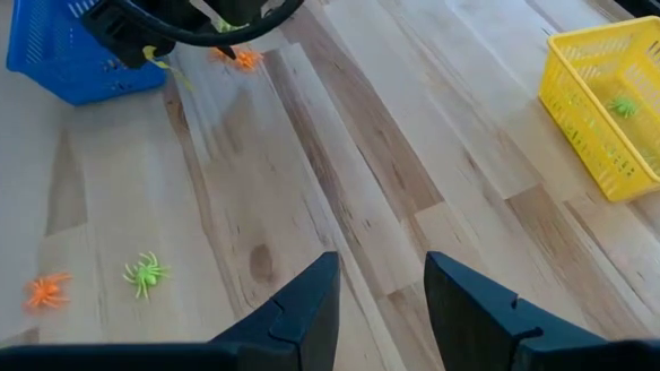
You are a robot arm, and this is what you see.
Query: Where does the orange spider at column 45, row 290 sit, left or right, with respect to the gripper? Answer in JSON.
Result: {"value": "left"}
Query: In the photo, does the light green spider at column 623, row 105 appear to the left of the hand? Answer in JSON.
Result: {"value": false}
Query: Robot, how far up or down in your own frame do you need to shift to line up with the orange spider at column 45, row 290 in m? Roughly is fine. Answer in JSON. Positive means up.
Result: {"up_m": -0.09}
